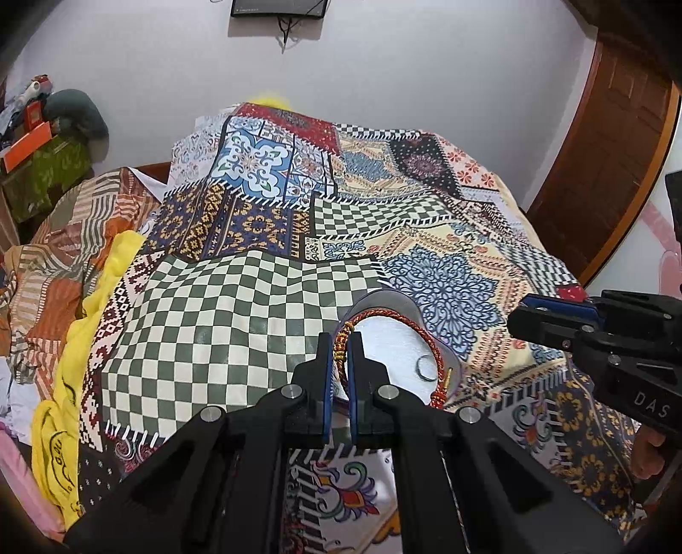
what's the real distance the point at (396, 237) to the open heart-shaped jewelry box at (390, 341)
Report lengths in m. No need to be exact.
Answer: 0.15m
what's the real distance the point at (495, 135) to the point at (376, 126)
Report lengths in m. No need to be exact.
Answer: 0.85m
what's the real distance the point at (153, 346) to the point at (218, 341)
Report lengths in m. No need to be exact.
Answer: 0.06m
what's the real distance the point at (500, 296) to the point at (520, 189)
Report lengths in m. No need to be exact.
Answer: 2.12m
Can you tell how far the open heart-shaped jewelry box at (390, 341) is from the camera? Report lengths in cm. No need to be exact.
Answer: 19cm
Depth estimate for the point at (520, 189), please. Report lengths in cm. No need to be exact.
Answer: 173cm
